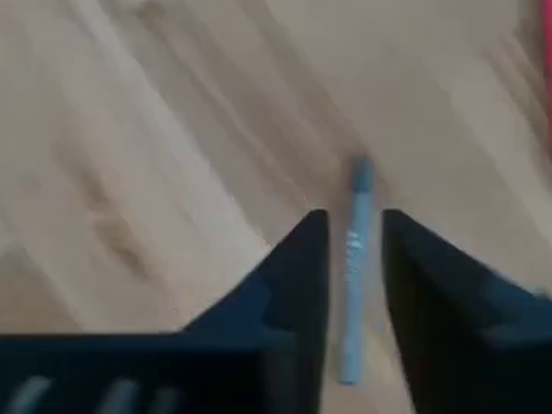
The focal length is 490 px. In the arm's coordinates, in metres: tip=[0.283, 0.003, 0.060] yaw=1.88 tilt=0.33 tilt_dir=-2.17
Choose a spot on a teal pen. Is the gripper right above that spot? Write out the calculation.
Teal pen: pixel (362, 185)
Where the gripper would land: (383, 179)
Gap right in the image ≈ -0.007 m
Gap up in the image ≈ -0.002 m
Image right, in the arm's axes = (cos(yaw), sin(yaw)) = (cos(1.88), sin(1.88)) = (-0.304, 0.953)
Image up, in the arm's axes = (-sin(yaw), cos(yaw)) = (-0.953, -0.304)
Move = gap right · image right + gap up · image up = -0.007 · (-0.304, 0.953) + (-0.002) · (-0.953, -0.304) = (0.004, -0.006) m
New position = tip + move = (0.283, 0.003) + (0.004, -0.006) = (0.287, -0.003) m
Distance to move = √(0.004² + (-0.006)²) = 0.007 m
Lined up (within 0.02 m)? 0.007 < 0.02, so yes
